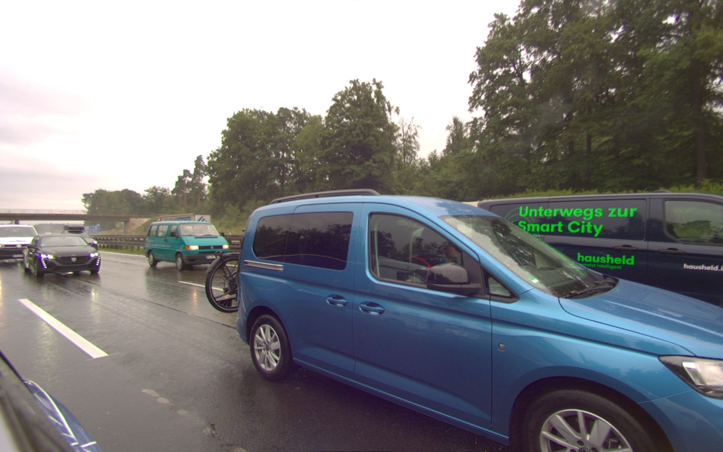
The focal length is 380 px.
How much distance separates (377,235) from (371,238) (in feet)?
0.29

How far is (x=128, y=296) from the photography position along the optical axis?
890 cm

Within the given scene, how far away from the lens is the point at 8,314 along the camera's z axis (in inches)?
281

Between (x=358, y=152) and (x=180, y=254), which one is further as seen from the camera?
(x=358, y=152)

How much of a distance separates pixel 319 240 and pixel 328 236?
4.0 inches

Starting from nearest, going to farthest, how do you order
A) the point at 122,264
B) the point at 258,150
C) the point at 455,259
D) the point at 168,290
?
the point at 455,259
the point at 168,290
the point at 122,264
the point at 258,150

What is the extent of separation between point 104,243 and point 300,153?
47.5 metres

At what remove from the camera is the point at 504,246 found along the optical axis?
359cm

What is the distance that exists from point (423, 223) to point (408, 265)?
3.99ft

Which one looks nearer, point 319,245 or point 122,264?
point 319,245

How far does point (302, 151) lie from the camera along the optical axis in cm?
7396

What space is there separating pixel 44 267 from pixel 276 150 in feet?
218

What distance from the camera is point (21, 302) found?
8.17 m

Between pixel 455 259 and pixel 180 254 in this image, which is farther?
pixel 180 254

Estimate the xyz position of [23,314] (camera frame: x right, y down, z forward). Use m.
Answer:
(-6.13, 1.60, 6.91)

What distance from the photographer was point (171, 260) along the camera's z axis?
14499 millimetres

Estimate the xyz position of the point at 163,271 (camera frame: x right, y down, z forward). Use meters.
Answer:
(-7.48, 1.76, 14.59)

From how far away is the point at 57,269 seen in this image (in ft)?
41.8

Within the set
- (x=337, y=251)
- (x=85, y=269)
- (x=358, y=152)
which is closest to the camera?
(x=337, y=251)

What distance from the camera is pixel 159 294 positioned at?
15.2 m

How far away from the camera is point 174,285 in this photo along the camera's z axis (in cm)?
1455

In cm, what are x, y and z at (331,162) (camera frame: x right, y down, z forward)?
(-395, -1010, 6228)

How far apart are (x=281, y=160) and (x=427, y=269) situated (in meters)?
75.7
